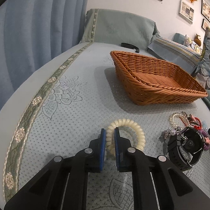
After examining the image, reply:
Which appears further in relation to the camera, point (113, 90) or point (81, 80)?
point (81, 80)

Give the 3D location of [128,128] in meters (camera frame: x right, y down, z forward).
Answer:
(0.033, 0.034, 0.137)

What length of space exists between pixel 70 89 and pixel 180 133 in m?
0.224

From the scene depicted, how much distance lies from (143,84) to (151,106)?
8.3 centimetres

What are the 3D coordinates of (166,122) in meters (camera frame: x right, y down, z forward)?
(0.119, 0.033, 0.163)

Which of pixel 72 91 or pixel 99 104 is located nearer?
pixel 99 104

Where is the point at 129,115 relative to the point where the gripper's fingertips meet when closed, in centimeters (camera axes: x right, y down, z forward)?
(3.6, -2.0, 3.9)

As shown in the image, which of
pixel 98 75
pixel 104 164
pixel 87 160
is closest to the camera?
pixel 87 160

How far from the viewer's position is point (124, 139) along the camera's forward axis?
0.301 ft

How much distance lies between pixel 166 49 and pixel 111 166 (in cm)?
91.4

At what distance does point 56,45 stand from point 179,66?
0.703 meters

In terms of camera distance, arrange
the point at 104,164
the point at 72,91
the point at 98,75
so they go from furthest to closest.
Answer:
the point at 98,75
the point at 72,91
the point at 104,164

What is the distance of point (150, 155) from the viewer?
0.381 feet

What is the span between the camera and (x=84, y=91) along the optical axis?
0.673 ft

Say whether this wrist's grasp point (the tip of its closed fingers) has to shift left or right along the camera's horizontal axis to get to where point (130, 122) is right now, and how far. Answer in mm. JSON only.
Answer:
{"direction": "right", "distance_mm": 29}

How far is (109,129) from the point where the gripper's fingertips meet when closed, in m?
0.005

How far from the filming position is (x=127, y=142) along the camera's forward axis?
0.087m

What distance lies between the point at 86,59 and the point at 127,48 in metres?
0.674

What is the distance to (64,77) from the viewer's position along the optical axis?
0.246 meters

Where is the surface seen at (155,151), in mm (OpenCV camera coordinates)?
(72, 68, 120)

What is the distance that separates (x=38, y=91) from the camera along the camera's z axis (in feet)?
0.649

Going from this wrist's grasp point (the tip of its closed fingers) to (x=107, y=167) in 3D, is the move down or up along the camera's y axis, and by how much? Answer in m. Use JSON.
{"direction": "down", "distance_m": 0.037}

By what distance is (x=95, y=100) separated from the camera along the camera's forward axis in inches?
7.36

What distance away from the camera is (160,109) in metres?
0.188

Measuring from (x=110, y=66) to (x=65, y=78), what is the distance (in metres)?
0.155

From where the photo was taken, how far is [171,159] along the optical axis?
100 mm

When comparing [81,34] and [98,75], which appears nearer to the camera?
[98,75]
